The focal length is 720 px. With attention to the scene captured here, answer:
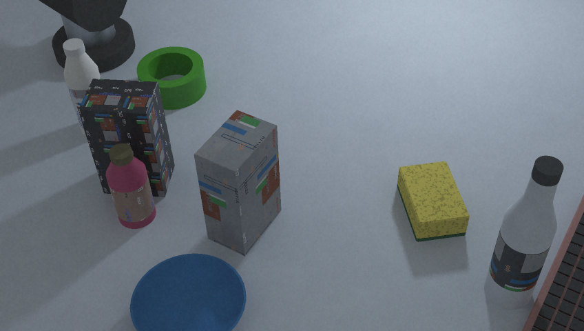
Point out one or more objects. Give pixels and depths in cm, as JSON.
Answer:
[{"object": "bowl", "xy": [189, 296], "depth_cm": 93.0}, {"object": "bottle", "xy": [130, 187], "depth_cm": 95.7}]

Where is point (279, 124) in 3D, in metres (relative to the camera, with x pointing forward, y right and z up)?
(1.163, -0.020, 0.067)

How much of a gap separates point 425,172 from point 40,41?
0.77 m

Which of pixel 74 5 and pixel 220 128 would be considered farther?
pixel 74 5

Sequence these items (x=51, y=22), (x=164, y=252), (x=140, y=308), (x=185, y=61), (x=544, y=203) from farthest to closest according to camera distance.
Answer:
(x=51, y=22) > (x=185, y=61) > (x=164, y=252) > (x=140, y=308) > (x=544, y=203)

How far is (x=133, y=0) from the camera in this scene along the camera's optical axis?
4.691 feet

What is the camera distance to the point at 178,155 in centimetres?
111.8

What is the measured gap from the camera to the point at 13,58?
130.3cm

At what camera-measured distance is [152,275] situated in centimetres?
92.6

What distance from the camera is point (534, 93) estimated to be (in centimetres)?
120.3

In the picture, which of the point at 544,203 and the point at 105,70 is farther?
the point at 105,70

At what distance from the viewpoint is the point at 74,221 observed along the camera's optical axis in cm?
102.9

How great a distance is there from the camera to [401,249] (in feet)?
3.22

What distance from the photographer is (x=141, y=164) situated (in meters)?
0.97

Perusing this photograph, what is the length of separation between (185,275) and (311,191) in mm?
231

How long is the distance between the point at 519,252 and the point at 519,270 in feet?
0.11

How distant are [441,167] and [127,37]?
61.3 cm

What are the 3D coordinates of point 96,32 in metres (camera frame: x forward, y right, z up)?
(1.242, -0.339, 0.230)
